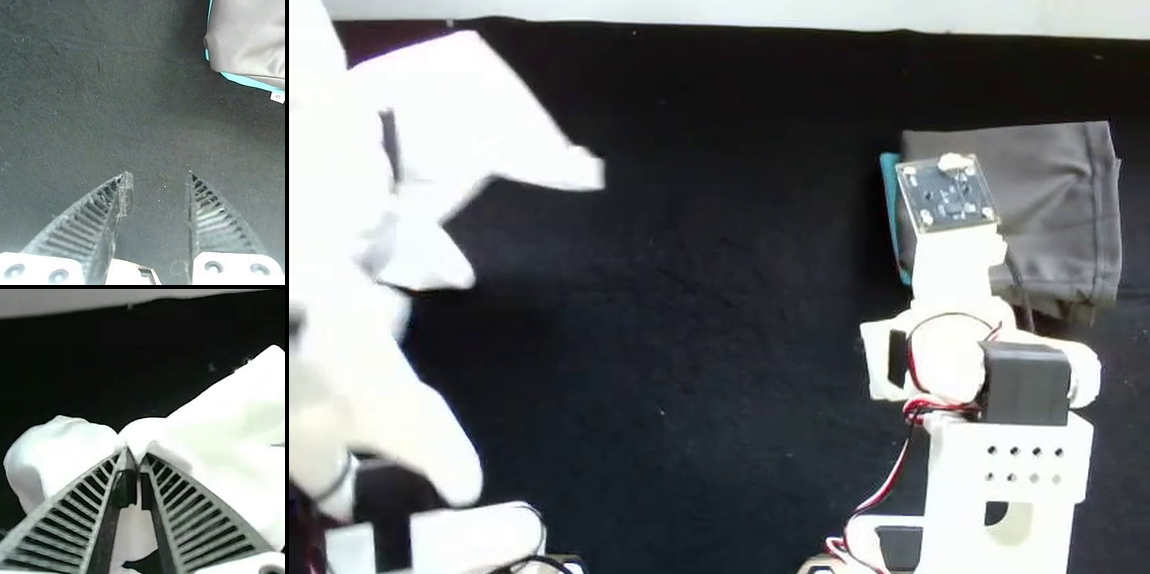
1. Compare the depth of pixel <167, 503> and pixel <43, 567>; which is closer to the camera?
Pixel <43, 567>, by the look of it.
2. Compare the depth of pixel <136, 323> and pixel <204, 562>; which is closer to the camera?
Pixel <204, 562>, by the look of it.
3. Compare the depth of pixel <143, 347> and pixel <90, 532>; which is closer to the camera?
Pixel <90, 532>, by the look of it.
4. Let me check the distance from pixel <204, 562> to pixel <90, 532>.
2.9 centimeters
